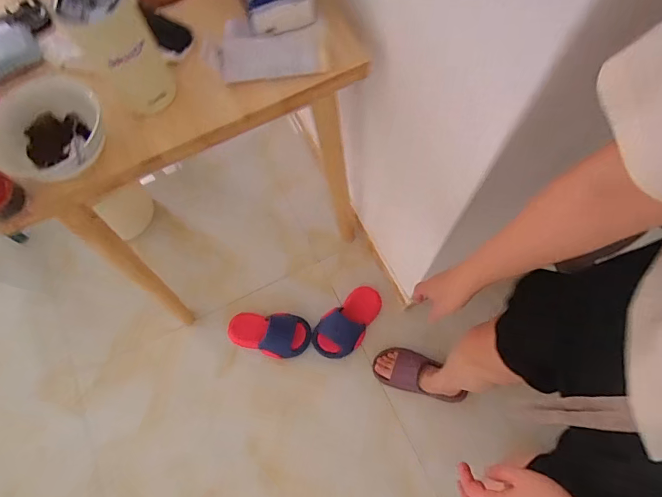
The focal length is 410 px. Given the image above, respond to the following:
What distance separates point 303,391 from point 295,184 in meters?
0.642

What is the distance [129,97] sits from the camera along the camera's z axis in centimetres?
58.8

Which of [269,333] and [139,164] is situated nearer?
[139,164]

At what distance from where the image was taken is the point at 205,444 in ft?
3.805

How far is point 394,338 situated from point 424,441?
0.303 m

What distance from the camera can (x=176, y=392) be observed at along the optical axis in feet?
3.931

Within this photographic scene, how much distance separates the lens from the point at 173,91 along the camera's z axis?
61.7cm

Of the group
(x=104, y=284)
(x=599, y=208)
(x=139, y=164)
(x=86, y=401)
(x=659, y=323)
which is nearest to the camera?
(x=599, y=208)

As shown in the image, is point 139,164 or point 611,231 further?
point 139,164

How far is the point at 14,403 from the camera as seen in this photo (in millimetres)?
1128

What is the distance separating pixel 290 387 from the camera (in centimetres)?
127.1

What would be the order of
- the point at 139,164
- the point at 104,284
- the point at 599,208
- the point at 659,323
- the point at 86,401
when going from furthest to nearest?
the point at 104,284, the point at 86,401, the point at 139,164, the point at 659,323, the point at 599,208

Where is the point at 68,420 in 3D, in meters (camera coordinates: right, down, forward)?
(-0.706, 0.462, 1.113)

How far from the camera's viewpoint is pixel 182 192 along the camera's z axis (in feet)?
4.268

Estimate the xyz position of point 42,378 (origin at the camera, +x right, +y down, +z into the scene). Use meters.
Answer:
(-0.788, 0.355, 1.131)

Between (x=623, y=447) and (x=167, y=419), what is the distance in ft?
3.551

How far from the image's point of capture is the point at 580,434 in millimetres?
559

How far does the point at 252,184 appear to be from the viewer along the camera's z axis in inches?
51.48

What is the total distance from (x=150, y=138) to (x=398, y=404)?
101.0 centimetres

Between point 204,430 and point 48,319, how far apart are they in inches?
22.99

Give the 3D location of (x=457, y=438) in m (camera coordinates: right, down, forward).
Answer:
(0.356, 0.536, 1.168)

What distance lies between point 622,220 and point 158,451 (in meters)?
1.200

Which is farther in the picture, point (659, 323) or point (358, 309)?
point (358, 309)
